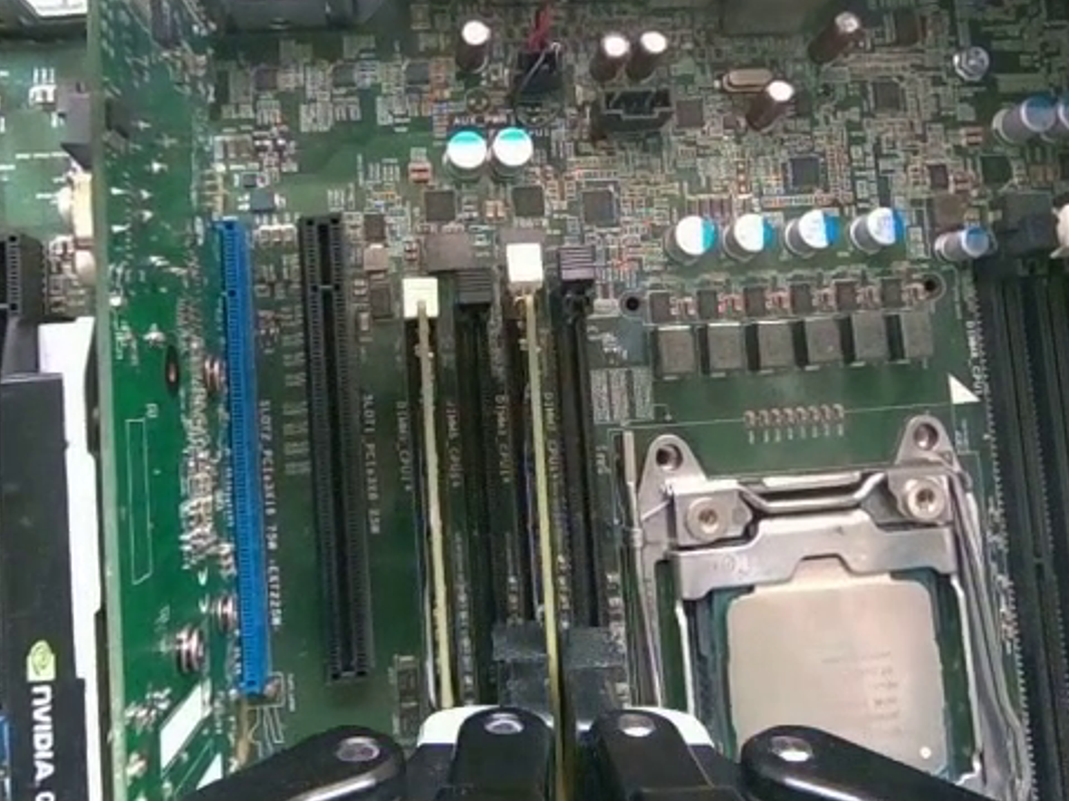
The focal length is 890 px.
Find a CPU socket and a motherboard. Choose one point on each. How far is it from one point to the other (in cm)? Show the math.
CPU socket: at (838, 661), depth ≈ 17.5 cm
Motherboard: at (726, 134), depth ≈ 19.1 cm
Gap in the image plane ≈ 11.0 cm
Depth gap = 19.1 - 17.5 = 1.6 cm
Total distance = √(gap in the image plane² + depth gap²) = √(11.0² + 1.6²) = 11.1 cm
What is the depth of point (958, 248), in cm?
18.7
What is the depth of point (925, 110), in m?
0.196
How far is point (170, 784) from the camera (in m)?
0.120
